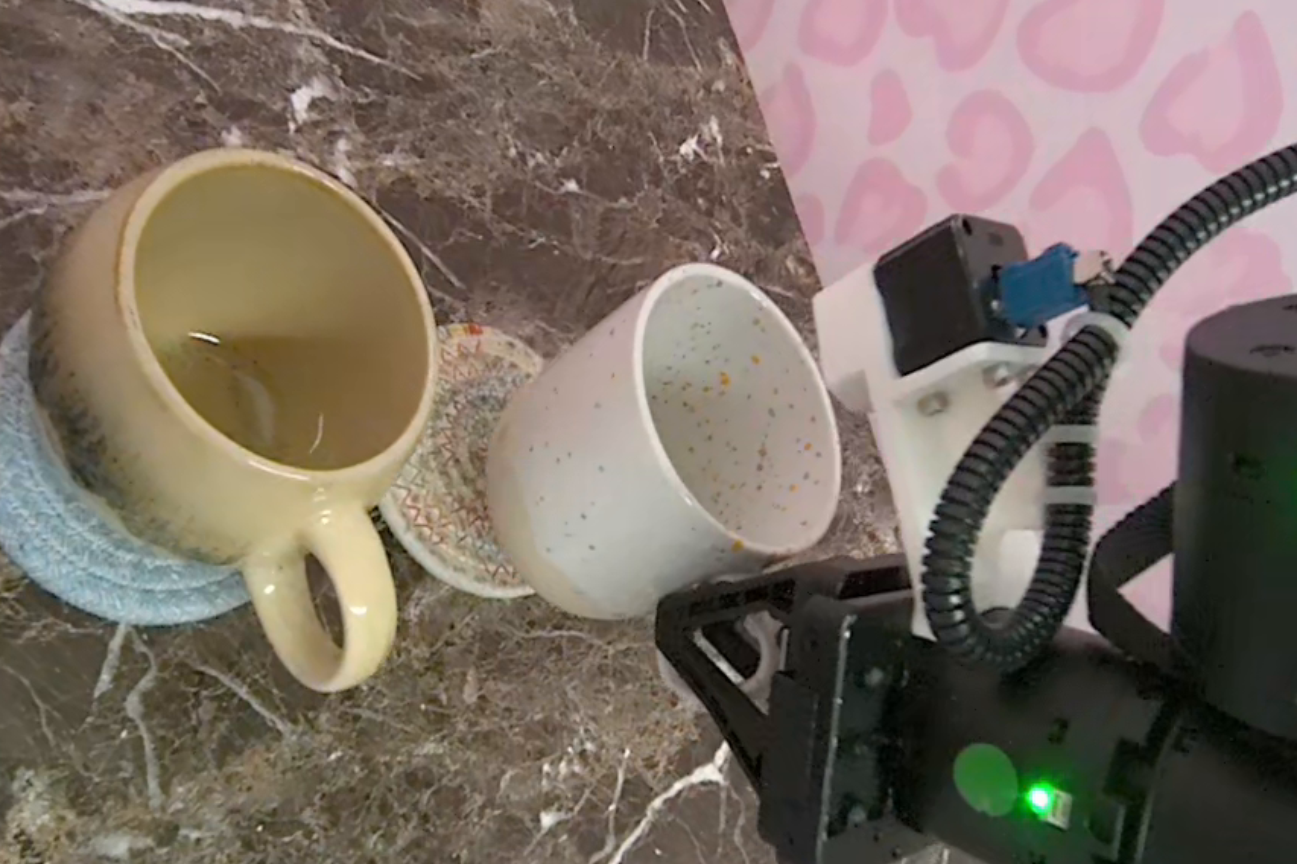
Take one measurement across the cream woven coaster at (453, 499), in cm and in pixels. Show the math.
Real size ≈ 10.2 cm
Edge pixels: (452, 585), (467, 323)
Size in the image = √((467 − 452)² + (585 − 323)²) = 262 px
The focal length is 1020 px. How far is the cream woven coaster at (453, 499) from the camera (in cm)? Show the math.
Depth = focal length × real size / size in the image = 1020 × 10.2 / 262 = 39.7 cm
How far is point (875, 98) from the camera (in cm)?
61.9
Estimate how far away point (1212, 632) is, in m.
0.179
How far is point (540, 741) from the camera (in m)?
0.392
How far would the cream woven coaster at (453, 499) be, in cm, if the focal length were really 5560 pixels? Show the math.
Depth = focal length × real size / size in the image = 5560 × 10.2 / 262 = 216.5 cm
